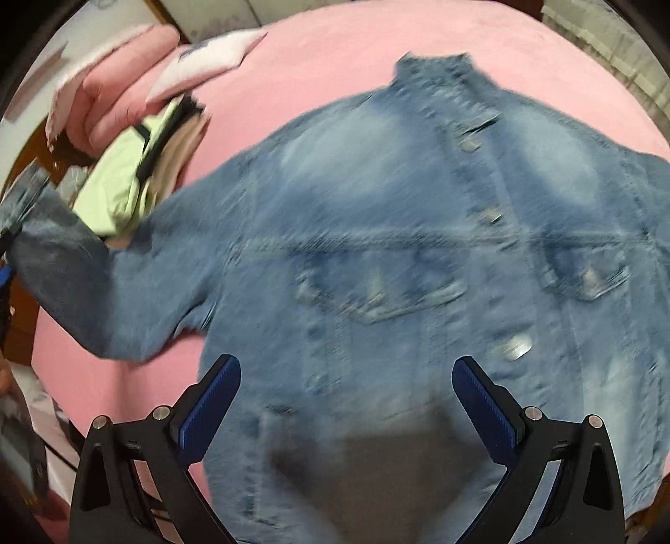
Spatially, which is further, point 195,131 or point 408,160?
point 195,131

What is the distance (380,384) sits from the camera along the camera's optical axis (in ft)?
0.610

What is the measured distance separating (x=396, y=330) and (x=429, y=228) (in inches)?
3.65

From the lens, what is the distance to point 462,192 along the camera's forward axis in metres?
0.216

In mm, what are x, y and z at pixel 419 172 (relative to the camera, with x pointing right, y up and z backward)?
(81, 113, -231)

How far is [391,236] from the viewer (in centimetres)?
21.9

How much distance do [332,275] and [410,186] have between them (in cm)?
11.5

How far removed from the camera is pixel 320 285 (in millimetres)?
227

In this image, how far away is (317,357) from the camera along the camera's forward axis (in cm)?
20.8

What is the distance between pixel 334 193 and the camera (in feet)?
0.805

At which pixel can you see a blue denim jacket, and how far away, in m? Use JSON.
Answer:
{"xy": [418, 251], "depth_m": 0.211}

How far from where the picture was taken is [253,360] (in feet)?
0.721

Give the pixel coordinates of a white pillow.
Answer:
[209, 59]

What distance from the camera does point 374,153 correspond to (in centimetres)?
24.9

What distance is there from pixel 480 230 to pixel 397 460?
0.205m

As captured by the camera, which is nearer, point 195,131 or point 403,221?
point 403,221

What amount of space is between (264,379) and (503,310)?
0.697 ft

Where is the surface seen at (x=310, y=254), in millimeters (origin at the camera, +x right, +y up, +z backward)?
(-26, 28, -238)

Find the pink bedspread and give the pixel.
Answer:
(335, 55)
